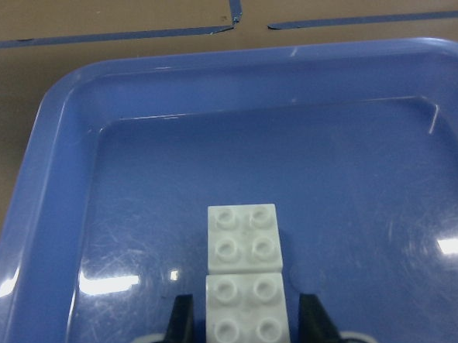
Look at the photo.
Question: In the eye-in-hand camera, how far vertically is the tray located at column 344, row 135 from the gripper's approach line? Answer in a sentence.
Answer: Seen from the wrist camera, the tray sits off the gripper axis vertically, at 8.2 cm up.

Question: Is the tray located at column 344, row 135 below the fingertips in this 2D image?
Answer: No.

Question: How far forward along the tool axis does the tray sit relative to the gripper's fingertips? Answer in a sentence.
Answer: The forward offset of the tray from the gripper's fingertips along the gripper's axis is 7.0 cm.

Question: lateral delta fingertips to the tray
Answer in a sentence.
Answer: Compared with the fingertips, the tray sits off to the side by 6.4 cm to the right.

